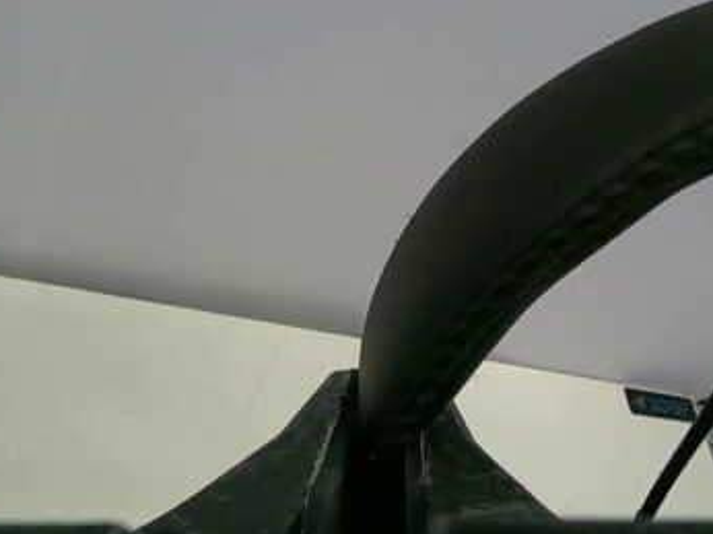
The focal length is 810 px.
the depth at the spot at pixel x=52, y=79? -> 52.0 centimeters
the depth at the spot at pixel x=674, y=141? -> 8.4 centimeters
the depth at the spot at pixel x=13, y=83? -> 52.0 centimeters
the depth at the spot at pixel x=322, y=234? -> 66.0 centimeters
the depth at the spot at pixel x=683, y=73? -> 8.7 centimeters
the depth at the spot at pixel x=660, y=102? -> 8.7 centimeters
